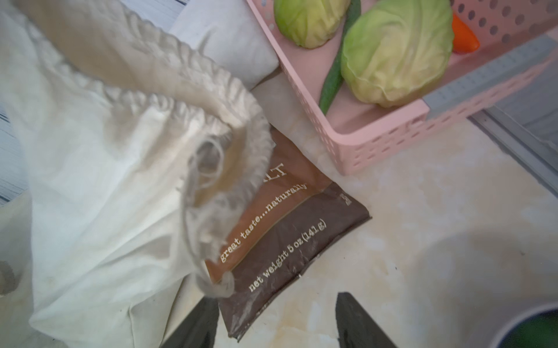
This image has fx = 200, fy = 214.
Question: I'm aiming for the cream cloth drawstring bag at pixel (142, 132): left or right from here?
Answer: Left.

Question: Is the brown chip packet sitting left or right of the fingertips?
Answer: Right.

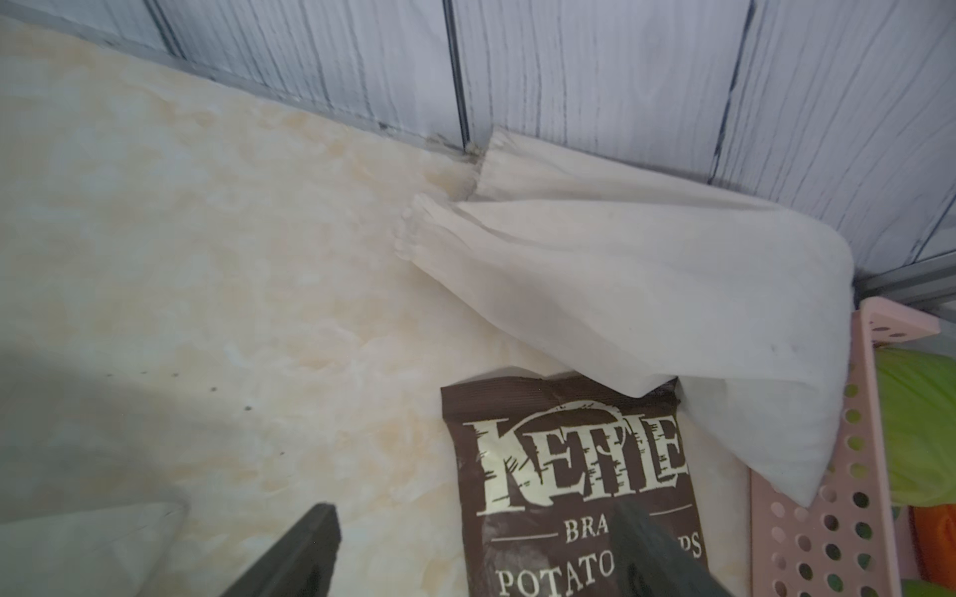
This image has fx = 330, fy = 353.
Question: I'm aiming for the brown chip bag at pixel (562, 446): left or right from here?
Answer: Right.

